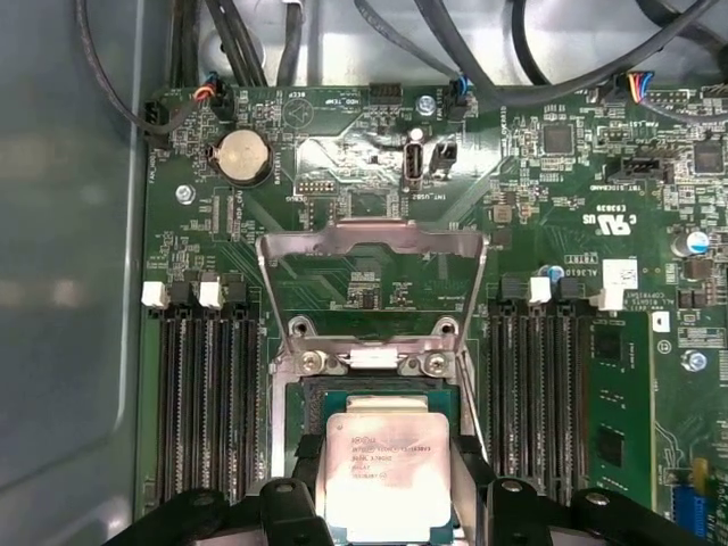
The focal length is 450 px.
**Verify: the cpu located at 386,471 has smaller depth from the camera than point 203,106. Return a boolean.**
true

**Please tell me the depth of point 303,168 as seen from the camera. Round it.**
Close to 18 centimetres.

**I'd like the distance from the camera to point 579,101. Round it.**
Somewhere near 18 centimetres.

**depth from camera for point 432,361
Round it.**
Looks like 16 centimetres.

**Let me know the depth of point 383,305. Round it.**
Point 383,305 sits about 17 centimetres away.

